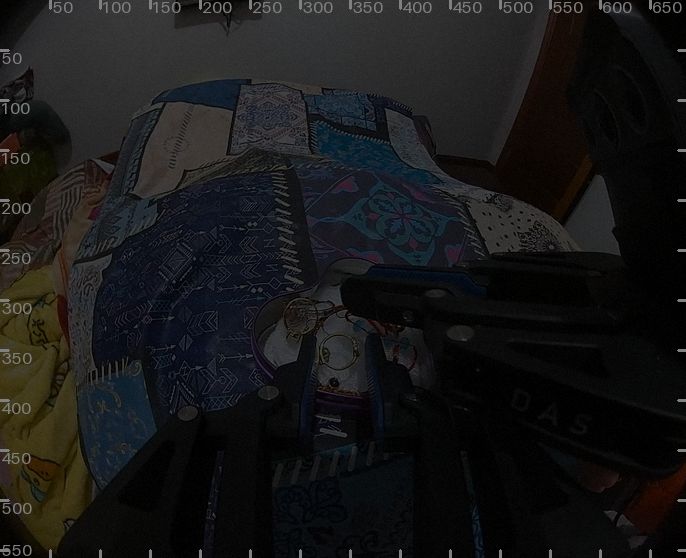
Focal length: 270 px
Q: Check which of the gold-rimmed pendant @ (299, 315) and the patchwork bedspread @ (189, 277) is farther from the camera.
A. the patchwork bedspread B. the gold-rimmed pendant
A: A.
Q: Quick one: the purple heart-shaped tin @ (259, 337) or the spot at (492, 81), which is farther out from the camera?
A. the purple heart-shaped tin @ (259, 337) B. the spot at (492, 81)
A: B.
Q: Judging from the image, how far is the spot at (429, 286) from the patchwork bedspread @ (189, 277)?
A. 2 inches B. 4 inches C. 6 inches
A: C.
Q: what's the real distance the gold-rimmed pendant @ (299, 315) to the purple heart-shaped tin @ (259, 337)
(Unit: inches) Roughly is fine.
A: 1 inch
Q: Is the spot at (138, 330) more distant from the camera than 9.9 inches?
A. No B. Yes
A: A.
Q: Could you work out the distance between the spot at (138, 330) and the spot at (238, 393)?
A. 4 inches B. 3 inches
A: A.
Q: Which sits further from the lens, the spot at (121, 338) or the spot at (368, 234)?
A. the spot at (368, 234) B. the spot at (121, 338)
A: A.
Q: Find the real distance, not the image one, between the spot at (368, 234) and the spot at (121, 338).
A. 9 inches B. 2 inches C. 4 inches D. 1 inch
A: A.
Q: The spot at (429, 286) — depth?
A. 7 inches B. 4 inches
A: B.
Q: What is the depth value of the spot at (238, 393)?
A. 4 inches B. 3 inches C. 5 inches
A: C.
